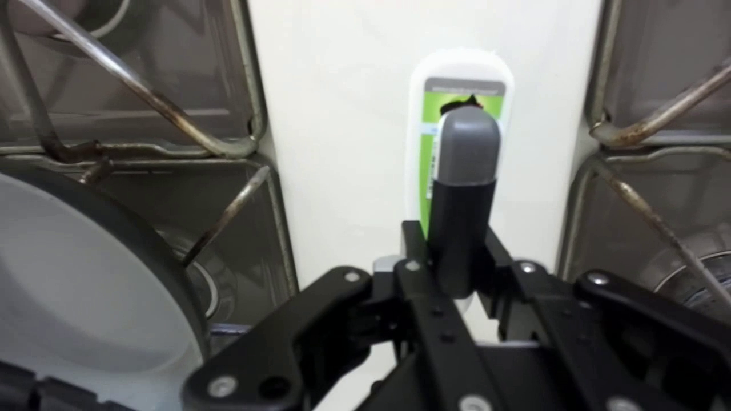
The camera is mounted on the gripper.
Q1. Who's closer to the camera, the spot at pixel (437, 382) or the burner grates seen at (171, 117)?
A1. I'd say the spot at pixel (437, 382).

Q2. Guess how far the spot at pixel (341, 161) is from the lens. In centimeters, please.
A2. That's 24.4 centimeters.

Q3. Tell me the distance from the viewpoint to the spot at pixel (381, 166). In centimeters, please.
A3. Somewhere near 24.2 centimeters.

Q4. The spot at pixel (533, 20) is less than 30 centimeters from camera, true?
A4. Yes.

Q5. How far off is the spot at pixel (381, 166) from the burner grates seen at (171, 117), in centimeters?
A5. 11.2 centimeters or so.

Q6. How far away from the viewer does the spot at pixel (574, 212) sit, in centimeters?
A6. It's about 24.0 centimeters away.

